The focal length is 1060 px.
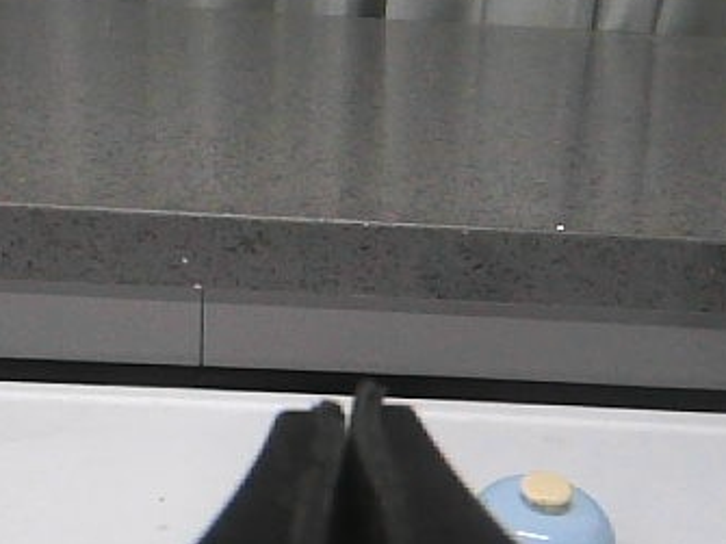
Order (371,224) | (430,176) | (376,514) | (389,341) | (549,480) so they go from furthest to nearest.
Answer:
1. (430,176)
2. (389,341)
3. (371,224)
4. (549,480)
5. (376,514)

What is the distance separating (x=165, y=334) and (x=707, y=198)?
29.7cm

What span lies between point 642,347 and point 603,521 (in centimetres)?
15.7

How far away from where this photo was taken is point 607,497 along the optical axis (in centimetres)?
48.2

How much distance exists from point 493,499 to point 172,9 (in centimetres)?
77.9

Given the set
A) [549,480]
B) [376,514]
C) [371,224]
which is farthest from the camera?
[371,224]

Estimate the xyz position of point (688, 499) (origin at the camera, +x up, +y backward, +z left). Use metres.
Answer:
(-0.101, -0.484, -0.145)

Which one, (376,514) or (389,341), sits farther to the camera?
(389,341)

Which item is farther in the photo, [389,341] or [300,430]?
[389,341]

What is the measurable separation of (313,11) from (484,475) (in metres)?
0.715

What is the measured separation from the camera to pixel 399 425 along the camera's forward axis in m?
0.114

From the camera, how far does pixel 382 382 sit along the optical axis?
0.562 m

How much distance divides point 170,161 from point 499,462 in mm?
240

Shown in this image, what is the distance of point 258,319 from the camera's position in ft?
1.763

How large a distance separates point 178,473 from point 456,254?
16.5cm

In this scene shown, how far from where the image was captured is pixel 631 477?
49.8 cm

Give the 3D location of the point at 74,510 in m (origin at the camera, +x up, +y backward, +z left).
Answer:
(-0.099, -0.447, 0.120)

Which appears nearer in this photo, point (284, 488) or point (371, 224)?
point (284, 488)

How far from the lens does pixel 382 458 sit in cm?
10.6

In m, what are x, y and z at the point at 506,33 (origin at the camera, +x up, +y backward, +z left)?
(0.235, -1.043, -0.141)

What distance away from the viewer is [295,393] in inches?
21.97

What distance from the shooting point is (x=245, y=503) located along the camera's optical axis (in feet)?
0.325

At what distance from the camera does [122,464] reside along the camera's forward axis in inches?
18.89
